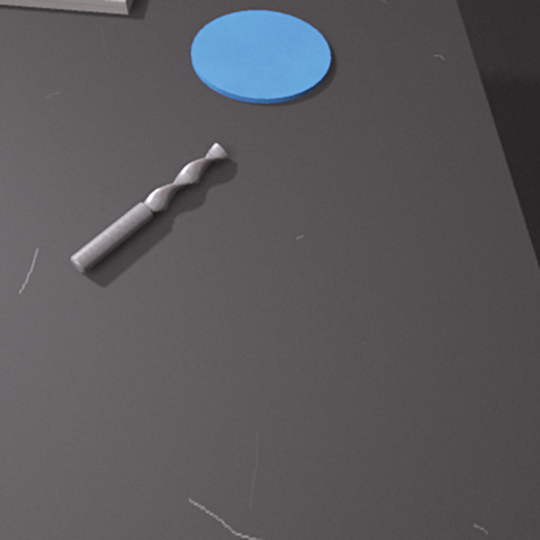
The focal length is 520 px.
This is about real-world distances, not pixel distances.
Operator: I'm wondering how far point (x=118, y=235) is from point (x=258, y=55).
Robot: ~18.4cm
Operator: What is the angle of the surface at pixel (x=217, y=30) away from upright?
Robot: ~90 degrees
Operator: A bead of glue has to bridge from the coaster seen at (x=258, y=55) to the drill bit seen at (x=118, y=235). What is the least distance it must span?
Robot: ~5.2cm
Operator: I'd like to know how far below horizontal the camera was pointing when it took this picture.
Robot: ~58 degrees
